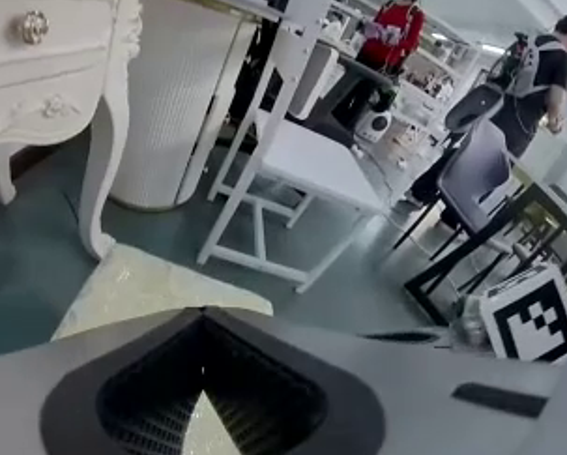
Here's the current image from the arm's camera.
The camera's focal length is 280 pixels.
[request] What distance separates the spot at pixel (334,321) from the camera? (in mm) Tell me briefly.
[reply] Maybe 1061 millimeters.
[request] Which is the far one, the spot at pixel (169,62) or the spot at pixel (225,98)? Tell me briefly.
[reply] I think the spot at pixel (225,98).
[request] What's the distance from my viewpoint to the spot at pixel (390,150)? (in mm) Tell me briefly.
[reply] Roughly 3508 millimeters from the viewpoint.
